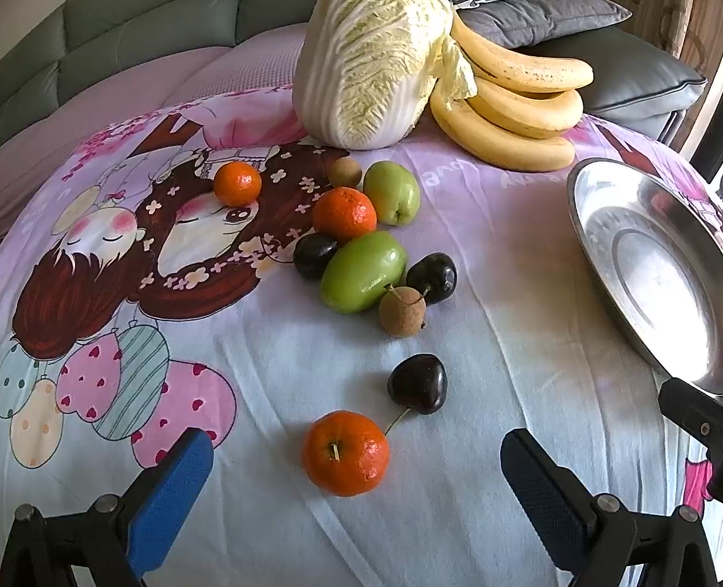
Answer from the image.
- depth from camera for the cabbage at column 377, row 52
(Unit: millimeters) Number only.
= 191
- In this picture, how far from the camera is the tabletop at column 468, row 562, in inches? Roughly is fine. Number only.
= 4
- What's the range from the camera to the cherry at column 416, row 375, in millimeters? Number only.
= 151
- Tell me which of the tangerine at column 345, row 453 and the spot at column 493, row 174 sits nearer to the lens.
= tangerine at column 345, row 453
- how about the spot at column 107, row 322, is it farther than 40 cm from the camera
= Nope.
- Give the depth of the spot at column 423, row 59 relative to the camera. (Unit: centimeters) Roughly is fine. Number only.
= 20
